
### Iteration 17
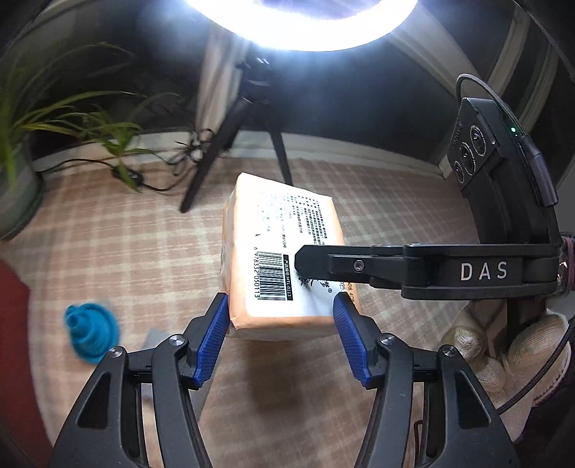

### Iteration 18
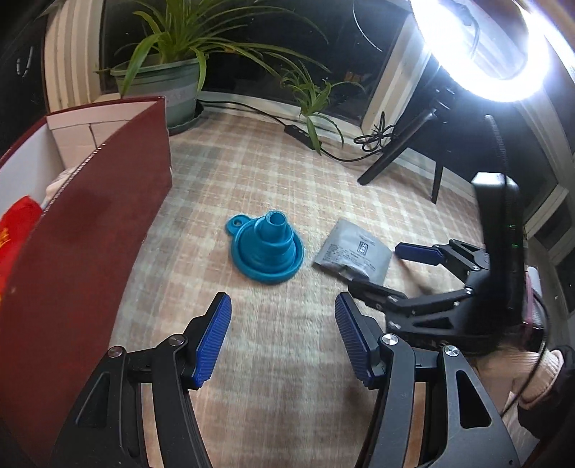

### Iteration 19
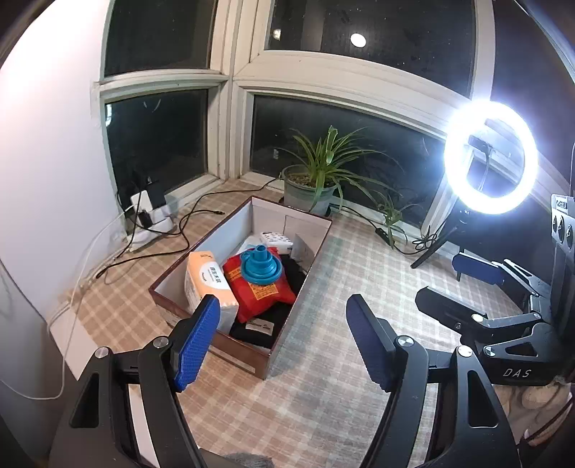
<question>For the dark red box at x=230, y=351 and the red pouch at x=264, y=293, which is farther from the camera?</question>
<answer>The red pouch.</answer>
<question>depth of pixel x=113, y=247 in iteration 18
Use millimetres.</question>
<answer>117 mm.</answer>
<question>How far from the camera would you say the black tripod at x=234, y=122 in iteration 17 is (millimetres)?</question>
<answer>219 mm.</answer>
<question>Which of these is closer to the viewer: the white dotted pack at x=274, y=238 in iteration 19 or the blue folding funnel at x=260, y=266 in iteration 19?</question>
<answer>The blue folding funnel.</answer>
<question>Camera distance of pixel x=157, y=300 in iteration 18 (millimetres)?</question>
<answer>143 mm.</answer>
